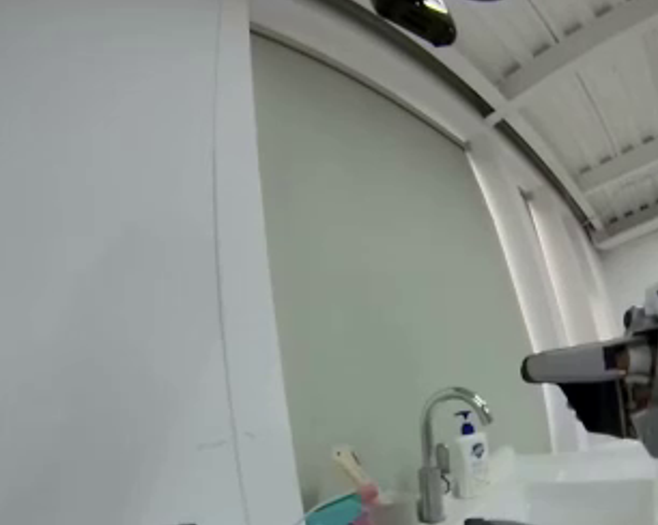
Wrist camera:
Query: farther from camera: the point at <493, 304> than the point at <345, 353>? (Y/N)
Result: Y
Query: farther from camera: the point at <551, 207> than the point at <254, 287>? (Y/N)
Result: Y
Query: farther from camera: the point at <237, 459> than the point at <607, 317>? (Y/N)
Result: N
Query: Let me know the depth of the point at <370, 304>. Measure in metres.
Result: Roughly 0.934 m
Query: Next, the distance between the point at <493, 304> and the point at <370, 304>. Measure in metres.
Result: Roughly 0.840 m
